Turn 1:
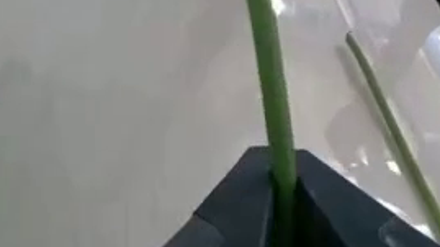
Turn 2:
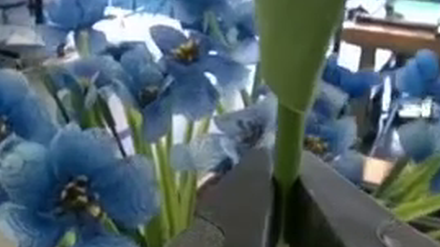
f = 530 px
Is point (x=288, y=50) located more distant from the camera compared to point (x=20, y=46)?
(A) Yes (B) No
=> (B) No
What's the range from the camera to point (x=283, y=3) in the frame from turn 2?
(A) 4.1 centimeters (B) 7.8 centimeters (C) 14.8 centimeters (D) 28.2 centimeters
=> (B) 7.8 centimeters
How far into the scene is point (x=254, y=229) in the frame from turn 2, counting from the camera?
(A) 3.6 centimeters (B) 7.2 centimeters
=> (B) 7.2 centimeters
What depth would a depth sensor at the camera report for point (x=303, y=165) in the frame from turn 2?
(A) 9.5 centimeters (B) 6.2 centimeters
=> (A) 9.5 centimeters
